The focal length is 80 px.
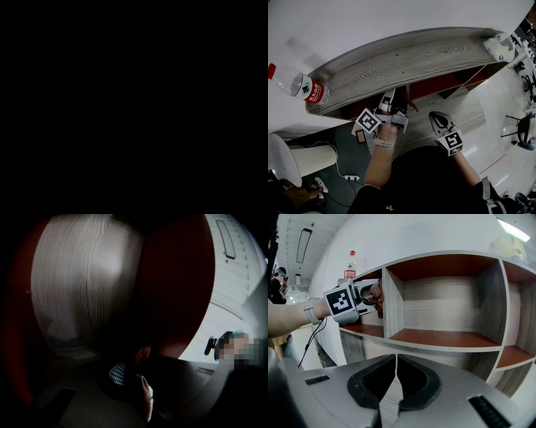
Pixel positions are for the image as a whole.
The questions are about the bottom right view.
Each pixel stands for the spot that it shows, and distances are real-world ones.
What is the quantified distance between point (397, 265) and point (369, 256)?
339mm

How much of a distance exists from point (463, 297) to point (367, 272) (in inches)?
13.40

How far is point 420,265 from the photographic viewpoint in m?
0.178

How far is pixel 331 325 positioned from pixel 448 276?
1104 millimetres

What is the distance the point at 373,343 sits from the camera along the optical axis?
1.353 feet

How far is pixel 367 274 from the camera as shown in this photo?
207 millimetres

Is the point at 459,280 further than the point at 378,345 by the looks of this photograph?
No

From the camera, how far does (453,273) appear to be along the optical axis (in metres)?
0.201

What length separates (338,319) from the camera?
0.402 ft

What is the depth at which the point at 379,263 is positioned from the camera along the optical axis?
0.324 meters

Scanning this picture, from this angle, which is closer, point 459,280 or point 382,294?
point 382,294

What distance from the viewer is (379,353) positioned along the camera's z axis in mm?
406

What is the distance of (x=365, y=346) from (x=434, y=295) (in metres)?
0.481

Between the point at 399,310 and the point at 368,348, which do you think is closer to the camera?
the point at 399,310

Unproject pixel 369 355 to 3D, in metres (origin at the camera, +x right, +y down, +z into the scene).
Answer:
(-0.211, 0.225, 0.446)

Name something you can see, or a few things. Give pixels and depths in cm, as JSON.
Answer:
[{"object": "brownish-pink cloth", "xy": [378, 299], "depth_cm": 18.4}]

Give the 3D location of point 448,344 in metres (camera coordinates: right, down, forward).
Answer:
(0.109, 0.055, 0.161)

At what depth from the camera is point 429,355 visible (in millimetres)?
298
